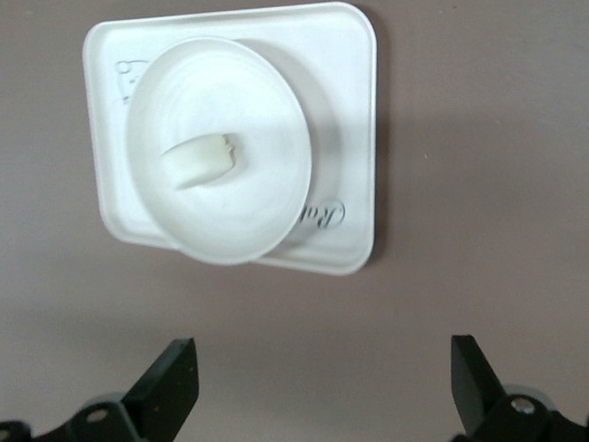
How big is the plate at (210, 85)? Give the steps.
Actual span: about 20.2 cm
Edge pixels: (219, 38), (219, 263)
Apparent span = 263 - 38 = 225 px
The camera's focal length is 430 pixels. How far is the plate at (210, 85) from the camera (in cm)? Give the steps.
Distance = focal length * actual span / apparent span = 430 * 20.2 / 225 = 38.6 cm
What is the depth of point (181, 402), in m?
0.135
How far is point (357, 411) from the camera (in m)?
0.404
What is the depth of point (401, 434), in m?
0.392
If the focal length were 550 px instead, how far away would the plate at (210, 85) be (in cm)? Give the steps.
Distance = focal length * actual span / apparent span = 550 * 20.2 / 225 = 49.4 cm
